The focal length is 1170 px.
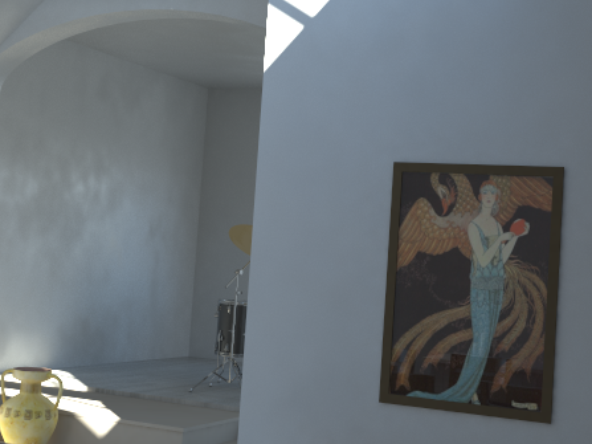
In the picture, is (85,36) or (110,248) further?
(110,248)

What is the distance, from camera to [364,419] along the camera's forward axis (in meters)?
5.18

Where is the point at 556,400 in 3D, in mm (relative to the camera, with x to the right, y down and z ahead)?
(1057, 723, 4865)

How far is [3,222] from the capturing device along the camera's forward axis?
9720 millimetres

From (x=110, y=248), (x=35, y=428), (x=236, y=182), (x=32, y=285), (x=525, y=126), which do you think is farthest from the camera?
(x=236, y=182)

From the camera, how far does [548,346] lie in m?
4.88

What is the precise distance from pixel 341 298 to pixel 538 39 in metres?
1.41

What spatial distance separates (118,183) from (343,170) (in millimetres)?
6338

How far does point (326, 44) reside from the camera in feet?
17.6

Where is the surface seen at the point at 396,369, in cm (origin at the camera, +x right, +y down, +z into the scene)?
(43, 63, 513)

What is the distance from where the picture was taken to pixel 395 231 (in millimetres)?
5166

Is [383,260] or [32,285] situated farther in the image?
[32,285]

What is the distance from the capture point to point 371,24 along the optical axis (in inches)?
208

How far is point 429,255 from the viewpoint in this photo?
5.11 m

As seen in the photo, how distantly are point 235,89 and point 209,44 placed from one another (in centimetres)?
261

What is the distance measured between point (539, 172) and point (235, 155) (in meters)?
7.99

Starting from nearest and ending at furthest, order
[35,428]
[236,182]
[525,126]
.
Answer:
[525,126], [35,428], [236,182]

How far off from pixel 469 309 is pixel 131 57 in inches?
268

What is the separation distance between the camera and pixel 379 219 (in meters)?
5.21

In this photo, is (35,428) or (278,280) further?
(35,428)

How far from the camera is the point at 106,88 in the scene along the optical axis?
1104 centimetres

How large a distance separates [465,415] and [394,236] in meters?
0.81

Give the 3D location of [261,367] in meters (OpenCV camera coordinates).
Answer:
(-0.16, 0.66, 5.40)
